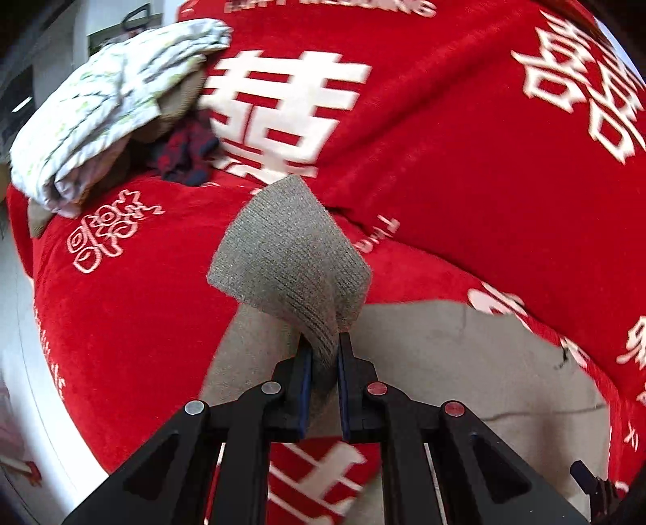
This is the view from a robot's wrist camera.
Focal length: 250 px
What's the additional depth of the point at 237,183 compared with the point at 189,332? Roughly is fine.
around 187 mm
How far away does the point at 393,152 sit from the point where this was shot? Roughly is fine.
around 317 mm
distance from camera to the point at 231,287? Roughly is fine.
around 94 mm
Estimate how far from the lens the point at 227,415 is. Roughly is fine.
around 67 mm
In this picture, how far from the camera is the point at 133,395? Roughly is fine.
around 167 mm
What's the distance to the point at 324,428 from the camera position? Roughly is fine.
around 177 mm
Give me the direct distance from the point at 231,287 to the point at 393,152. Roughly is fine.
around 316 mm
In three-dimensional space, how far apart are the point at 189,332 and the point at 227,415? Roughly is fine.
around 189 mm
